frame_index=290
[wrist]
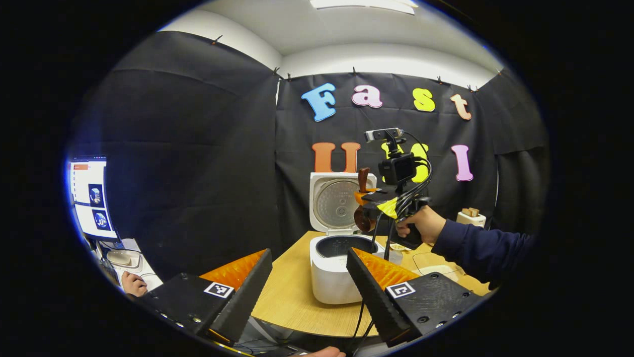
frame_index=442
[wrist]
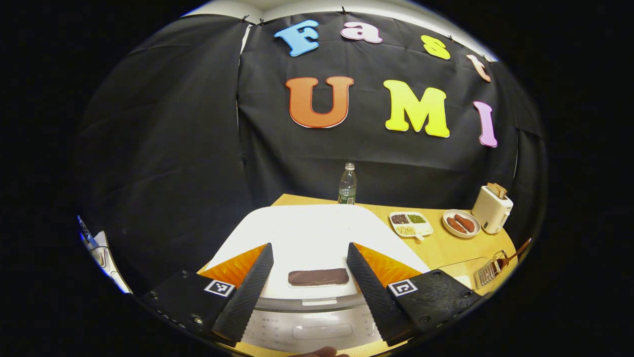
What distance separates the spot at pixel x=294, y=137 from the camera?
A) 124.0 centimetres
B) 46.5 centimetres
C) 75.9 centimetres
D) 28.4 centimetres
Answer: C
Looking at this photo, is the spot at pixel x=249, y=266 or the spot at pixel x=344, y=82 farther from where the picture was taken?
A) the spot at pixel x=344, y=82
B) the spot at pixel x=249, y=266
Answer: A
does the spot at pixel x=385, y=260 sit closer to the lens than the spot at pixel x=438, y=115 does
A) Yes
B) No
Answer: A
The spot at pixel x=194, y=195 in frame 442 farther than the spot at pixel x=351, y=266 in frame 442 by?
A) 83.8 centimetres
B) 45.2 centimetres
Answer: B
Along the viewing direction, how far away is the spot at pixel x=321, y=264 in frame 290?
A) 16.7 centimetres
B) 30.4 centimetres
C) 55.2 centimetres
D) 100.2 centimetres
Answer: B
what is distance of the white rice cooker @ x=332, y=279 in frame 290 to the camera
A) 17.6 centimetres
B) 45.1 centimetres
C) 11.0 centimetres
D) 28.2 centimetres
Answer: D
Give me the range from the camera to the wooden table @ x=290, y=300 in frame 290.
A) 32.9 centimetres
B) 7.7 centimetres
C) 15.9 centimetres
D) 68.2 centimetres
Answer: A
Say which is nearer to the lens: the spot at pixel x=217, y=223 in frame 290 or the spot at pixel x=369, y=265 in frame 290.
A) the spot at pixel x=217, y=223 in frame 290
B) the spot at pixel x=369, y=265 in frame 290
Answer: B
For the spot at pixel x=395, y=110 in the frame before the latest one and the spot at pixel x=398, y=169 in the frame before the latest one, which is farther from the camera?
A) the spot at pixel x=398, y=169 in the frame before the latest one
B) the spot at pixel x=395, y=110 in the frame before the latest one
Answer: B
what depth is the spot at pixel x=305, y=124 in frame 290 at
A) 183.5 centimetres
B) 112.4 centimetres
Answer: B
